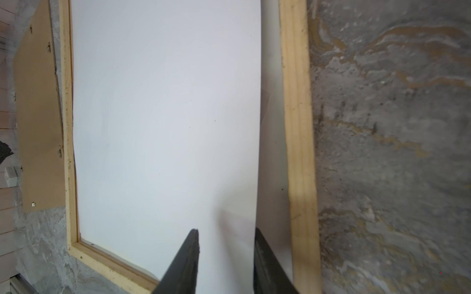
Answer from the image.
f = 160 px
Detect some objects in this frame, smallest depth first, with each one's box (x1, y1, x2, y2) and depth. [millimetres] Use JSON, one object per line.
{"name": "wooden frame", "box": [59, 0, 322, 294], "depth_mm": 93}
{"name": "white paper sheet", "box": [71, 0, 261, 294], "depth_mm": 138}
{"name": "brown fiberboard panel", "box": [13, 0, 65, 212], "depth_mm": 365}

